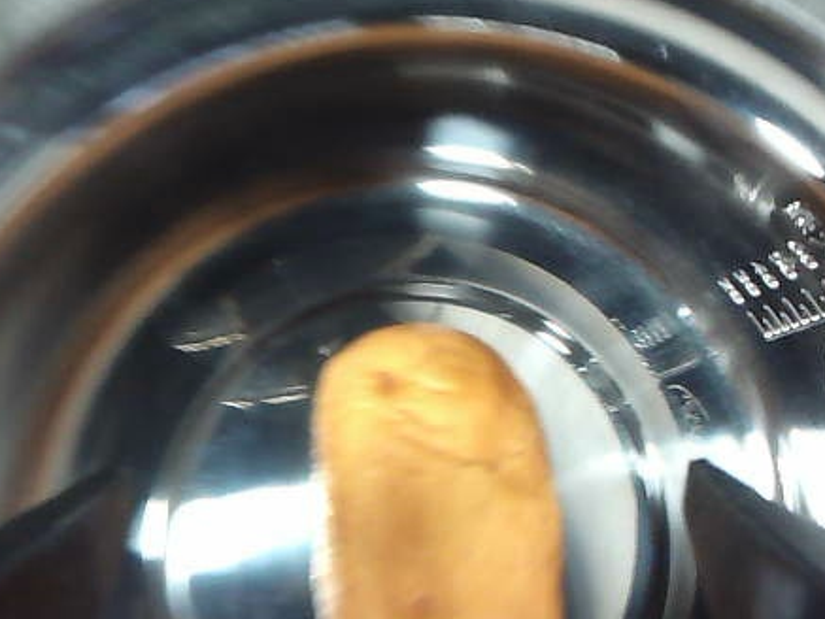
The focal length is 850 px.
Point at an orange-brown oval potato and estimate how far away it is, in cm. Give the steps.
Position in the image: (437, 557)
Endpoints: (323, 533), (561, 533)
Size in the image = 561 - 323 = 238 px
Real size ~ 5.0 cm
Distance from the camera = focal length * real size / size in the image = 850 * 5.0 / 238 = 17.9 cm
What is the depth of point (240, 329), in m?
0.226
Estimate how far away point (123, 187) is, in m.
0.176
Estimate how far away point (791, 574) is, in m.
0.096
